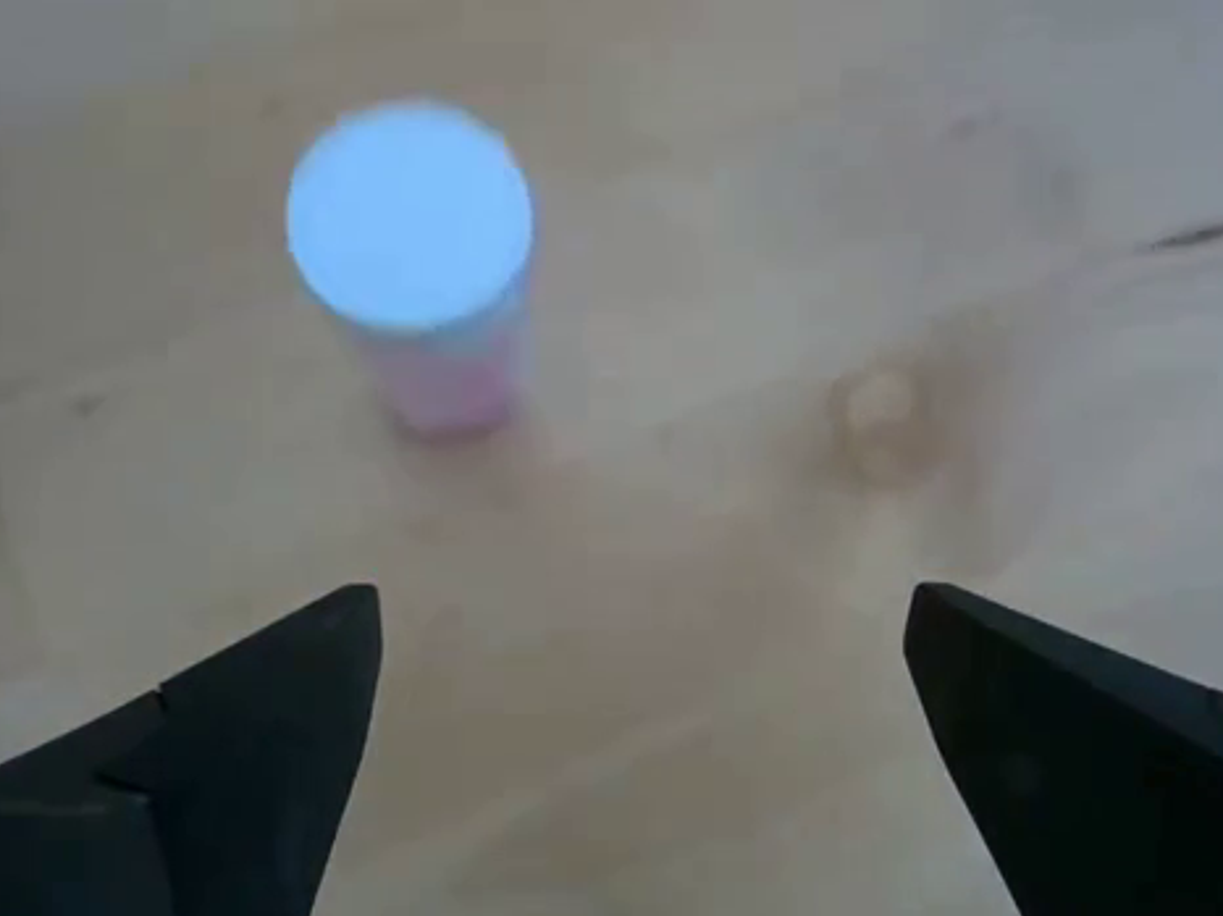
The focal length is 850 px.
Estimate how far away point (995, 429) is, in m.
0.16
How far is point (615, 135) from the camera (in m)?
0.16
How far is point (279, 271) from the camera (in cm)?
15.4
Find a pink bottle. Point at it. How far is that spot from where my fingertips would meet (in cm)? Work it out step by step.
Where the fingertips would meet: at (632, 629), depth ≈ 11.0 cm
Pink bottle: at (408, 219), depth ≈ 9.3 cm
Forward = object depth - fingertip depth = 9.3 - 11.0 = -1.7 cm
Right of the fingertips ≈ -2.6 cm
Down from the fingertips ≈ -4.8 cm
Straight-line distance = √(forward² + right² + down²) = √((-1.7)² + (-2.6)² + (-4.8)²) = 5.7 cm
